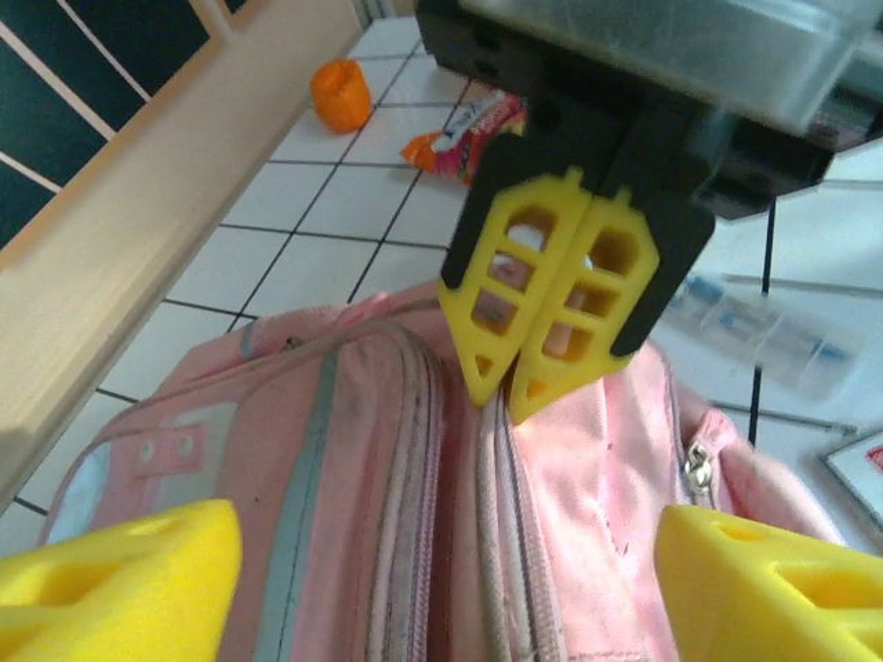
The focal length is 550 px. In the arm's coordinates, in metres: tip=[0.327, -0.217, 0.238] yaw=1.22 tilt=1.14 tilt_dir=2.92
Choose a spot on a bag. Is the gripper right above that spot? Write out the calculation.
Bag: at (418, 527)
Where the gripper would land: (488, 582)
Offset right in the image ≈ -0.018 m
Offset up in the image ≈ 0.014 m
Image right, in the arm's axes = (cos(yaw), sin(yaw)) = (cos(1.22), sin(1.22)) = (0.344, 0.939)
Image up, in the arm's axes = (-sin(yaw), cos(yaw)) = (-0.939, 0.344)
Move = offset right × image right + offset up × image up = -0.018 × (0.344, 0.939) + 0.014 × (-0.939, 0.344) = (-0.019, -0.012) m
Target = tip + move = (0.327, -0.217) + (-0.019, -0.012) = (0.308, -0.229) m
Length of the move = √((-0.019)² + (-0.012)²) = 0.022 m
Lined up (within 0.02 m)? 0.022 ≥ 0.02, so no
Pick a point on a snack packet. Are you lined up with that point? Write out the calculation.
Snack packet: at (449, 152)
Where the gripper would land: (488, 582)
Offset right in the image ≈ -0.046 m
Offset up in the image ≈ 0.395 m
Image right, in the arm's axes = (cos(yaw), sin(yaw)) = (cos(1.22), sin(1.22)) = (0.344, 0.939)
Image up, in the arm's axes = (-sin(yaw), cos(yaw)) = (-0.939, 0.344)
Move = offset right × image right + offset up × image up = -0.046 × (0.344, 0.939) + 0.395 × (-0.939, 0.344) = (-0.387, 0.093) m
Target = tip + move = (0.327, -0.217) + (-0.387, 0.093) = (-0.060, -0.124) m
Length of the move = √((-0.387)² + 0.093²) = 0.398 m
Lined up (within 0.02 m)? 0.398 ≥ 0.02, so no
